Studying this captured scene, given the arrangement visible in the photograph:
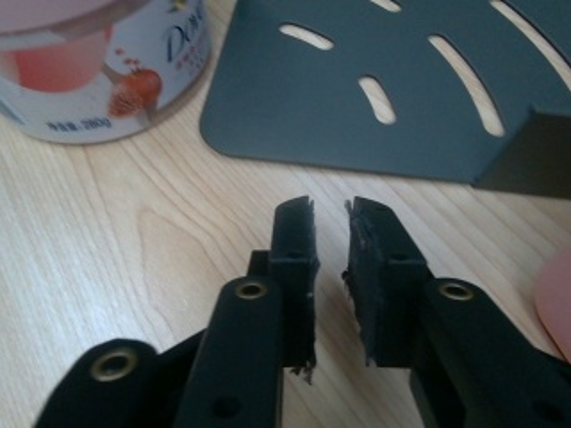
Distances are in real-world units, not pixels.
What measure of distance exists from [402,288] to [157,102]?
11.1 cm

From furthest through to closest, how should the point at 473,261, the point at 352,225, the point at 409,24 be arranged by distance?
the point at 409,24 > the point at 473,261 > the point at 352,225

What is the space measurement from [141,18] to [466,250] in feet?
0.403

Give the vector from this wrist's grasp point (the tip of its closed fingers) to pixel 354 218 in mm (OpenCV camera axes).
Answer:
(6, -5, -16)

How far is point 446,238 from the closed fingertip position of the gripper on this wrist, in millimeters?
45

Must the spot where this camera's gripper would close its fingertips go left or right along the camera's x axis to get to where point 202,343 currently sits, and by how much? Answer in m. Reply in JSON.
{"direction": "left", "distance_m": 0.023}

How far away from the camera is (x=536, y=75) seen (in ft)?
0.509

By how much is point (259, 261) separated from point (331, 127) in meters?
0.077

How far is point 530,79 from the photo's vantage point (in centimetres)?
15.4

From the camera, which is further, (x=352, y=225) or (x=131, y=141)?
(x=131, y=141)

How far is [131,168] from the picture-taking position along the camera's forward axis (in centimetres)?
14.2

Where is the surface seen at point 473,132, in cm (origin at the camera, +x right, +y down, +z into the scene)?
(7.0, -3.0, 14.3)

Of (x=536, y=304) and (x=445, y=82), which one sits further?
(x=445, y=82)

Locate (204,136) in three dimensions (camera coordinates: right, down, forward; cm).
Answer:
(-3.0, -2.9, 14.4)

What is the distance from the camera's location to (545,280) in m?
0.115

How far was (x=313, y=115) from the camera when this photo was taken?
5.83 inches

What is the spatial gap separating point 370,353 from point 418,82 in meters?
0.116

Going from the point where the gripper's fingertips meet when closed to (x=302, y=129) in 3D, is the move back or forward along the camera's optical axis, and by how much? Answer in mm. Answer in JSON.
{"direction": "forward", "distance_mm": 33}

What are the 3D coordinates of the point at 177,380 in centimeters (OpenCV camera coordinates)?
(-1.8, 2.8, 6.5)

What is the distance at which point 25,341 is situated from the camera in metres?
0.116

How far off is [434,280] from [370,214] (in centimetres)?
2.3

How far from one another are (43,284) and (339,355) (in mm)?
95

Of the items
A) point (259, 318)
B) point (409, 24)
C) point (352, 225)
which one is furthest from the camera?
point (409, 24)

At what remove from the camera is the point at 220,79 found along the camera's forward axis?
0.157m

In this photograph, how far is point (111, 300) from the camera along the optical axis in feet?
0.397

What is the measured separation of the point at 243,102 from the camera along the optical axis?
0.151m

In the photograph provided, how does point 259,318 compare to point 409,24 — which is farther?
point 409,24
